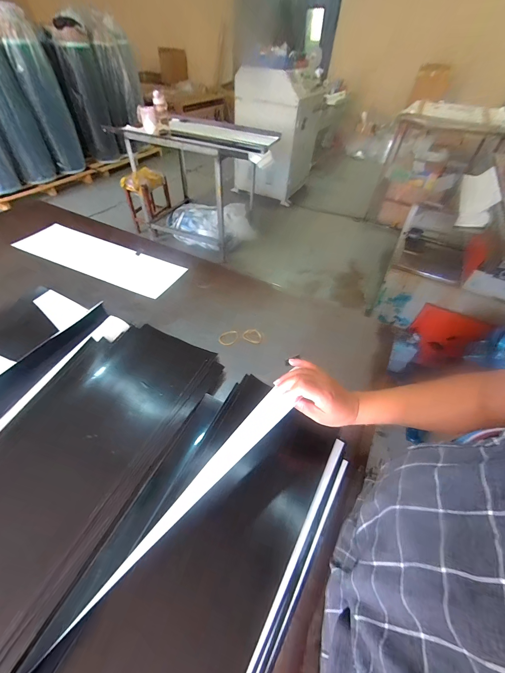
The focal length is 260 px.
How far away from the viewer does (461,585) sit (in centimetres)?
16.6

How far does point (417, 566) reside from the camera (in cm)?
18.8

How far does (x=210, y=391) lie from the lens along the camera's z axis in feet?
1.889

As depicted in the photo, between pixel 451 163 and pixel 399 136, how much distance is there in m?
0.438

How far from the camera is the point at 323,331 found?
730mm

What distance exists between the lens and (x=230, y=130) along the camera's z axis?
5.314ft

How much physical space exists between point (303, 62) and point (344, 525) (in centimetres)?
252.1

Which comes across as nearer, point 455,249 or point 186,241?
point 455,249

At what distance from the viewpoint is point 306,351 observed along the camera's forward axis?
72.5 cm

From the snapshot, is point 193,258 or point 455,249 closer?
point 193,258

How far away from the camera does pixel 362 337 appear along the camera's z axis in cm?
70.8

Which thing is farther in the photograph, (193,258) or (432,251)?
(432,251)

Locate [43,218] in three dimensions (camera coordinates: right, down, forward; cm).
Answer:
(-75.9, -43.1, 95.8)

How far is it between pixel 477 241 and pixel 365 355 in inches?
32.89

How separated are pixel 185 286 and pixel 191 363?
0.858 feet

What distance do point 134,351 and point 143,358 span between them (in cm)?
2.8

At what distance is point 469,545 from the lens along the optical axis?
6.99 inches

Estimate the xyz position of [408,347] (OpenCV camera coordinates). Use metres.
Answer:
(0.816, 0.060, 1.380)

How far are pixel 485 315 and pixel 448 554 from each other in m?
1.398

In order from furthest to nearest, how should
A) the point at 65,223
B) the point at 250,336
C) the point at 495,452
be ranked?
the point at 65,223 > the point at 250,336 > the point at 495,452

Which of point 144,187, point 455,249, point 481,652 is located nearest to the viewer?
point 481,652

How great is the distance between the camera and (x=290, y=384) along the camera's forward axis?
425 mm

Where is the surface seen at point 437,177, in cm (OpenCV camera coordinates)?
(144.6, -124.2, 206.1)
